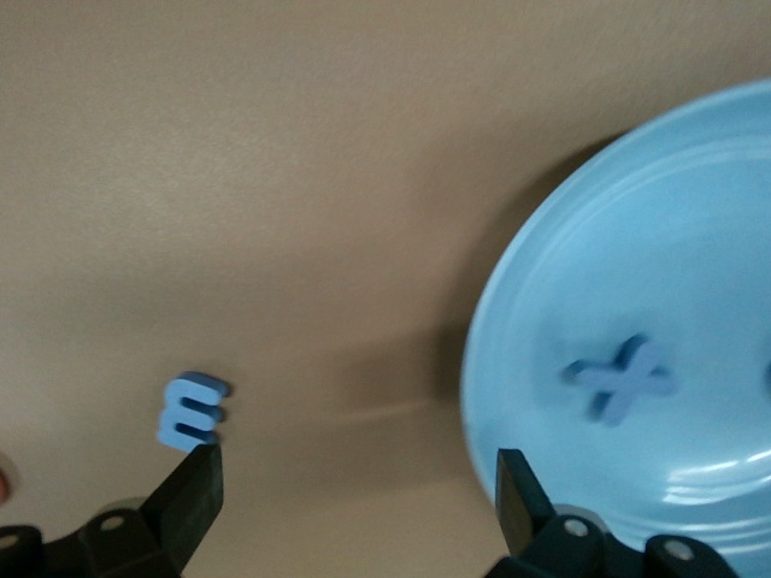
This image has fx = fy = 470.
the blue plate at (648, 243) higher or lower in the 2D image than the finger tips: Higher
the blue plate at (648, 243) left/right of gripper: Right
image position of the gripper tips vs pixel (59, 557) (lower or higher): Higher
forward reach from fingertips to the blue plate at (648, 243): 1.1 centimeters
